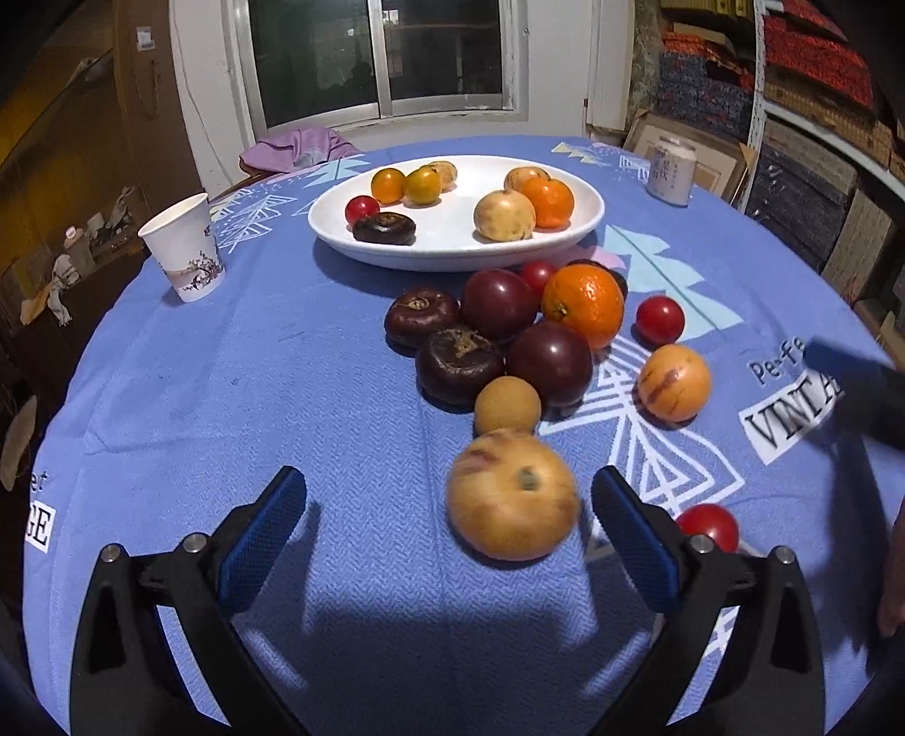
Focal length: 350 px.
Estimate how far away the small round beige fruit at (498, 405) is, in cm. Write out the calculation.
Real span ≈ 2.7 cm
Edges: (474, 406), (540, 404)
Span in pixels = √((540 - 474)² + (406 - 404)²) = 66 px
Distance = focal length × real span / span in pixels = 350 × 2.7 / 66 = 14.3 cm
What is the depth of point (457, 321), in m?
0.18
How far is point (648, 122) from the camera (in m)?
1.03
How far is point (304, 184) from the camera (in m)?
0.44
